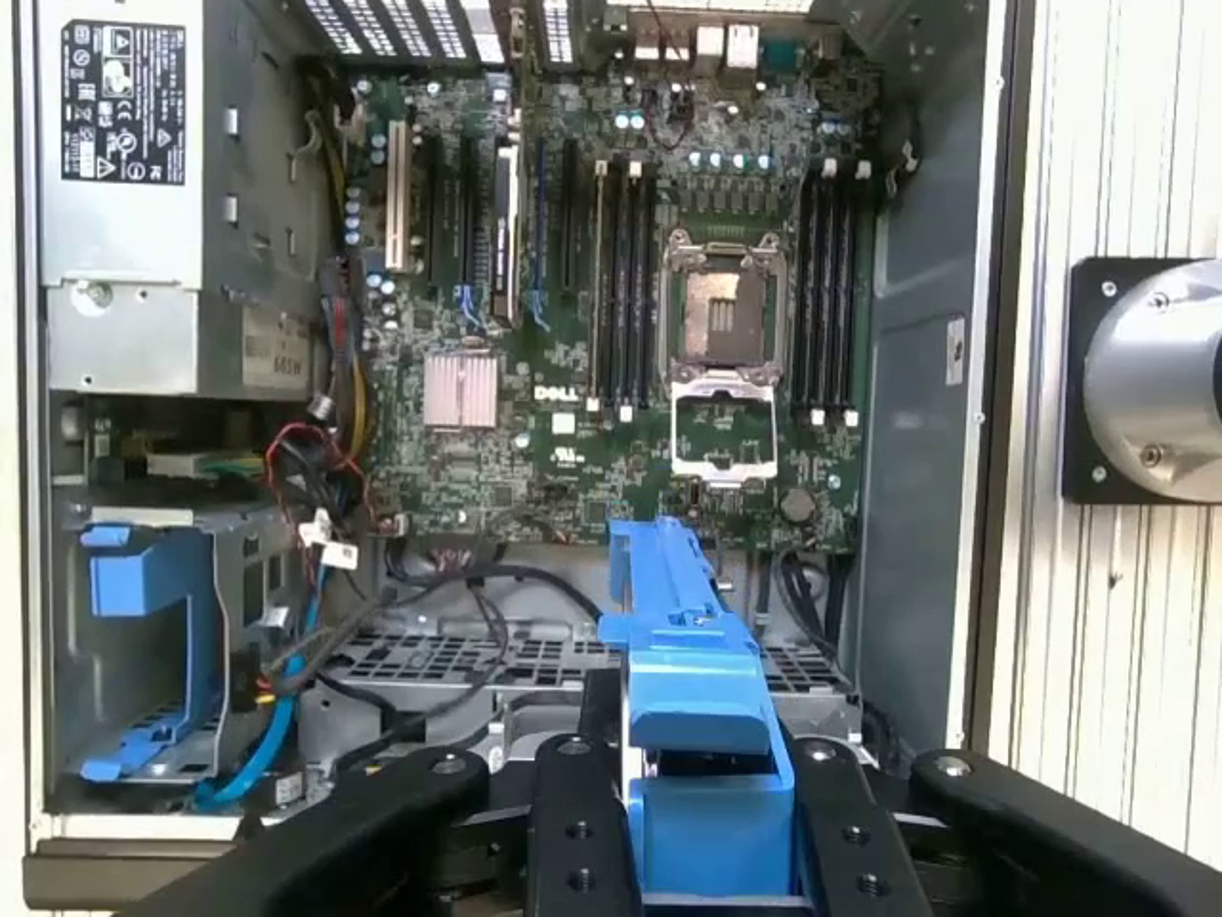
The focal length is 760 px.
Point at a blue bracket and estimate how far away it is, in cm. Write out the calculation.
Location: (711, 831)
Edge pixels: (628, 719), (770, 697)
Size in the image = sqrt((770 - 628)^2 + (719 - 697)^2) = 144 px
True size: about 2.0 cm
Distance from the camera = focal length * true size / size in the image = 760 * 2.0 / 144 = 10.6 cm
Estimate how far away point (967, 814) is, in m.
0.102
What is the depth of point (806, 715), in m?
0.401
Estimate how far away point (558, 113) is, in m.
0.461
